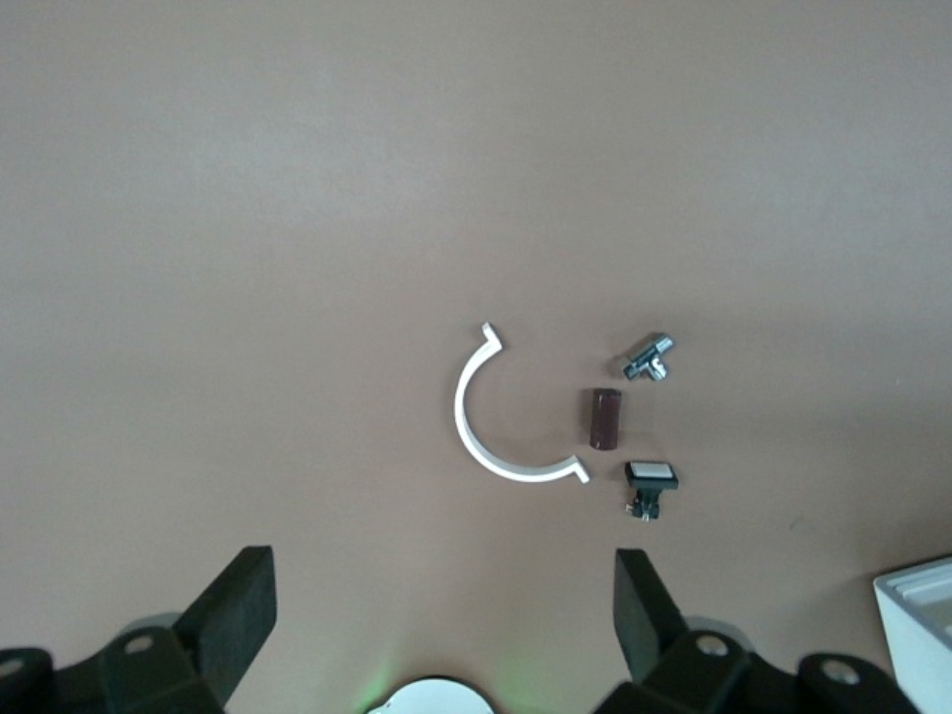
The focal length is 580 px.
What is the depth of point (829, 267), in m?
0.58
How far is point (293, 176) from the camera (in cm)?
58.5
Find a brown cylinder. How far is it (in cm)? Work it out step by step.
Pixel: (606, 400)
Endpoints: (603, 450), (607, 389)
Span in the image = sqrt((607 - 603)**2 + (450 - 389)**2) = 61 px
Actual span ~ 6.5 cm
Distance from the camera = focal length * actual span / span in the image = 580 * 6.5 / 61 = 61.8 cm
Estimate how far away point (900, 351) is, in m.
0.59
